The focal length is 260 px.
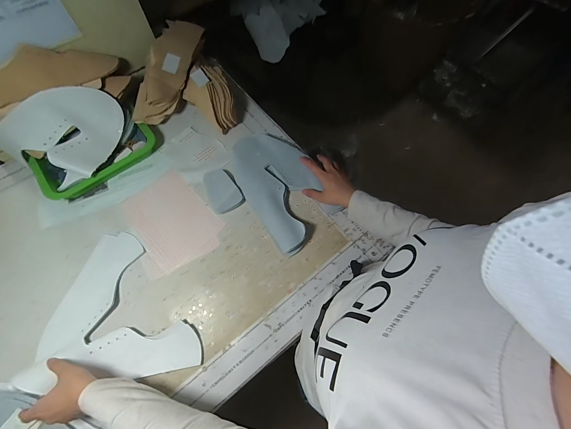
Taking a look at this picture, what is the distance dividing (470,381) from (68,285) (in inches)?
26.01

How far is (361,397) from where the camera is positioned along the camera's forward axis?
18.8 centimetres

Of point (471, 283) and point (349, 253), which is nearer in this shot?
point (471, 283)

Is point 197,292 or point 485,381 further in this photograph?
point 197,292

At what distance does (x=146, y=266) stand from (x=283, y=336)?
0.311m

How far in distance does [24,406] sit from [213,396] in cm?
30.0

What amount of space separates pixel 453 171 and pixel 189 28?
6.091 feet

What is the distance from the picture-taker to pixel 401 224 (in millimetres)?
474

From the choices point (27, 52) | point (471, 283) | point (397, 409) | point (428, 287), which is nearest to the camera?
point (397, 409)

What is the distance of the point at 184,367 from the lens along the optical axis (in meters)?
0.463

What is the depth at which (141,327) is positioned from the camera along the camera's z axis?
1.617 feet

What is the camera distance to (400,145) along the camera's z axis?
174.4cm

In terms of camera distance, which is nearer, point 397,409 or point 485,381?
point 485,381

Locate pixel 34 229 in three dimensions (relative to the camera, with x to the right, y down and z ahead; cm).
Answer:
(-54.5, 3.2, 56.7)

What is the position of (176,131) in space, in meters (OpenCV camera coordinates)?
(-0.276, -0.209, 0.660)

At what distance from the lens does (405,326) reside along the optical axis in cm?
20.7

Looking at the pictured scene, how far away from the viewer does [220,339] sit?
490 mm

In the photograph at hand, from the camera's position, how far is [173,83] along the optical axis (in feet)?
2.042

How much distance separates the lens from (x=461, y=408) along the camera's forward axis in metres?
0.146

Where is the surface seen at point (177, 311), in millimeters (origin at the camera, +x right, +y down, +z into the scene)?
(-210, 189, 508)

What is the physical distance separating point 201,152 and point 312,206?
30.2cm

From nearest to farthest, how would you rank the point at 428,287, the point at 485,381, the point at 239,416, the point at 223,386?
the point at 485,381 → the point at 428,287 → the point at 223,386 → the point at 239,416

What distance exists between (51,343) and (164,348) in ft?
0.677
